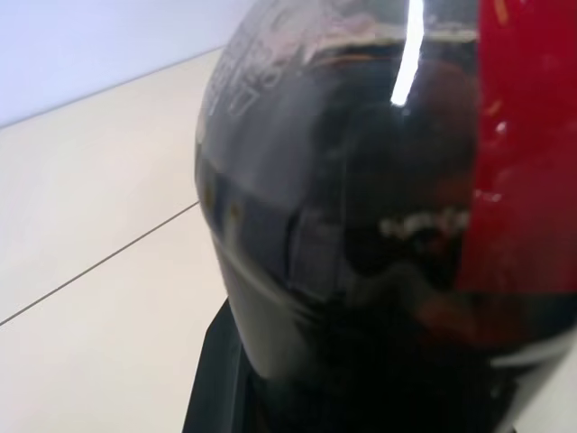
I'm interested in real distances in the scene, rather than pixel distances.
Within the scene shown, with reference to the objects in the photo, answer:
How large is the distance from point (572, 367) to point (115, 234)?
0.290 meters

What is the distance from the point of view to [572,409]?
151 millimetres

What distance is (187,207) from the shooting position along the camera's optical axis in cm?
28.2

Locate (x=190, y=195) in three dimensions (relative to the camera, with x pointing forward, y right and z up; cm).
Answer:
(29.1, -7.9, 1.9)

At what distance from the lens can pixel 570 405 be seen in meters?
0.153

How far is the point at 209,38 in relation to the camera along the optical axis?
0.625 metres

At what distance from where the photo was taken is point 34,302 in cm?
22.8

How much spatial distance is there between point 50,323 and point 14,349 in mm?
21

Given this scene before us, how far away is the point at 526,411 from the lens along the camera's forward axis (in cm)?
15.8

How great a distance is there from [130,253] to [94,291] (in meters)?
0.036

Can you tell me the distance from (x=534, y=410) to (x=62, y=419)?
0.718 ft

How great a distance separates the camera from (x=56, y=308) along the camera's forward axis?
22.2 centimetres

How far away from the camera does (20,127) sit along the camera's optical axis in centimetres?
46.6

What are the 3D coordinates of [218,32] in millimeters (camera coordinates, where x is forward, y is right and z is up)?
(633, -123, 335)

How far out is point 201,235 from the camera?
255 mm

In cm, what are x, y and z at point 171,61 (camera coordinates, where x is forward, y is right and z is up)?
(59.5, -19.5, 26.6)
